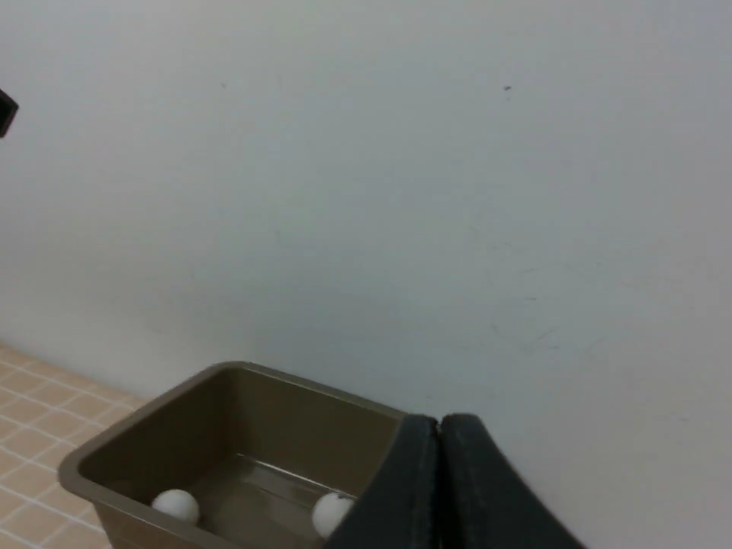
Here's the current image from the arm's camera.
Which is closest to the camera between the surface at (654, 524) and the surface at (171, 370)? -> The surface at (654, 524)
camera to the surface at (126, 120) longer than camera to the surface at (694, 488)? (yes/no) -> Yes
How far into the scene is the surface at (448, 55), counting from the camera, in millimeters? -> 550 millimetres
Give me the depth of the surface at (660, 327). Report lengths in millimeters. -> 530 millimetres
Please tell me the depth of the surface at (671, 293) as seen from the camera. Report lengths in millimeters. -> 520 millimetres
Judging from the image, how far is the surface at (660, 327) from the surface at (126, 120), in millimeters? -> 547 millimetres
